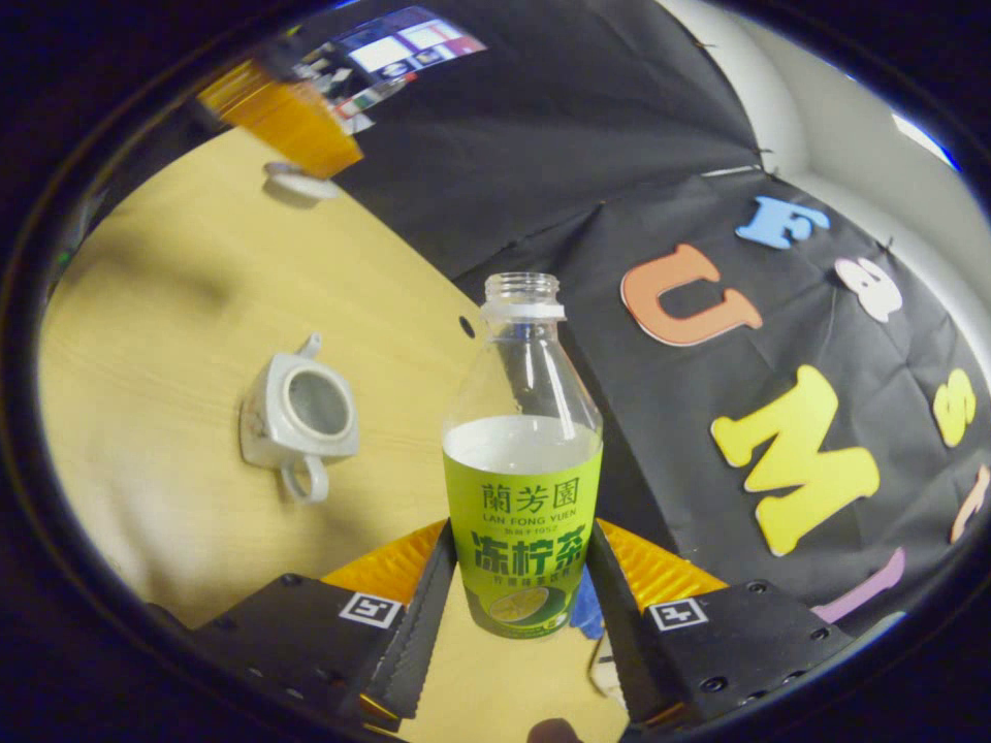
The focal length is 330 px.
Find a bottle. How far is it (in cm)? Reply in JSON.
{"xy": [522, 426], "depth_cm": 10.0}
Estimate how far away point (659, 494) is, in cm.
54.8
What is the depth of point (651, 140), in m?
0.790
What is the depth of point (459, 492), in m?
0.103
